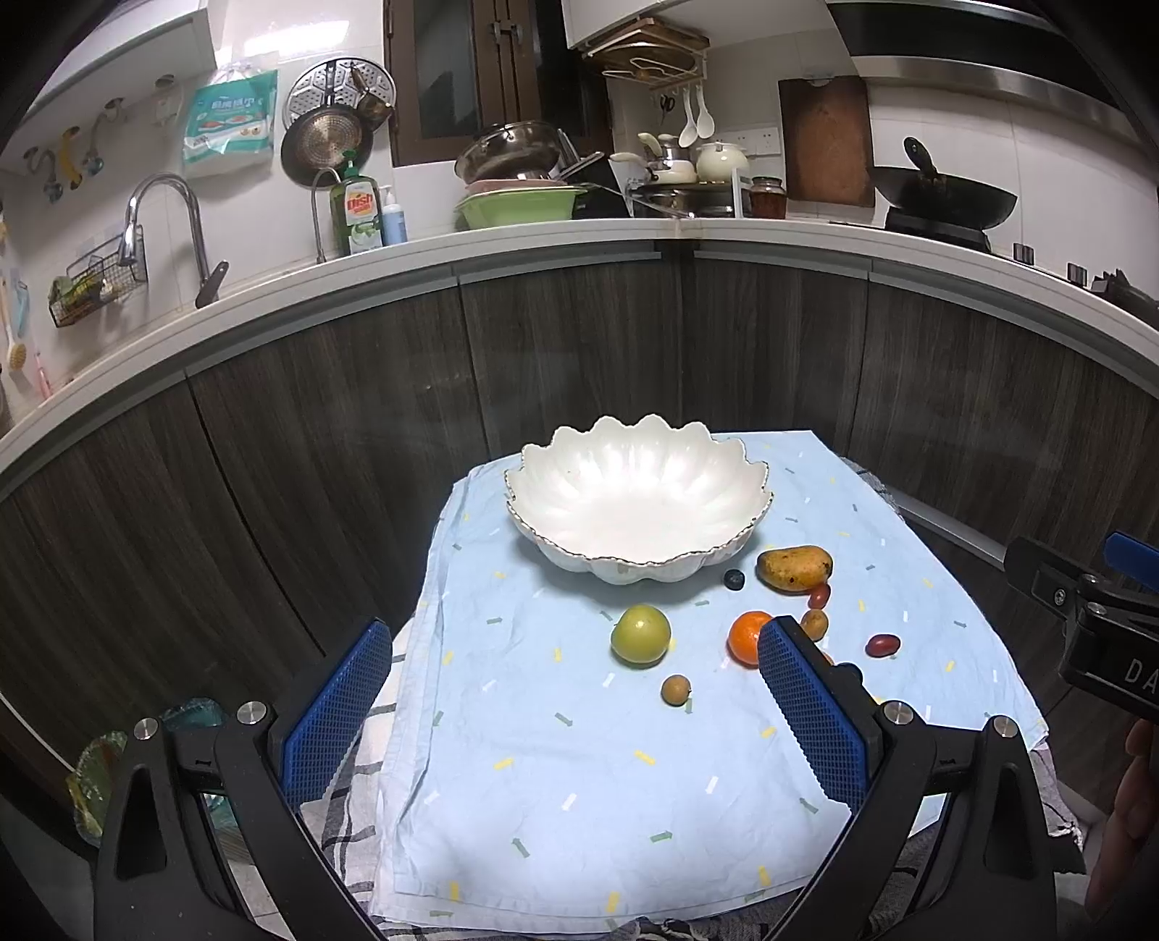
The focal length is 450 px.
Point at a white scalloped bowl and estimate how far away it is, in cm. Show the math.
Pixel: (638, 500)
Opposite edges: (507, 494), (767, 486)
Apparent span = √((767 − 507)² + (494 − 486)²) = 260 px
Actual span ≈ 27.5 cm
Depth = focal length × actual span / apparent span = 450 × 27.5 / 260 = 47.6 cm
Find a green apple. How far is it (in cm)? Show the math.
Pixel: (639, 634)
Opposite edges: (622, 664), (661, 611)
Apparent span = √((661 − 622)² + (664 − 611)²) = 66 px
Actual span ≈ 5.1 cm
Depth = focal length × actual span / apparent span = 450 × 5.1 / 66 = 34.8 cm
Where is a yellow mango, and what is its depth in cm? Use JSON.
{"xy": [795, 567], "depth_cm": 37.1}
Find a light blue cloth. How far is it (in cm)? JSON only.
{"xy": [580, 761], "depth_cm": 26.9}
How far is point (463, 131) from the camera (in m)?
0.90
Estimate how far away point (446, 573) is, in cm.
44.3
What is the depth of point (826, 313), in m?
0.56
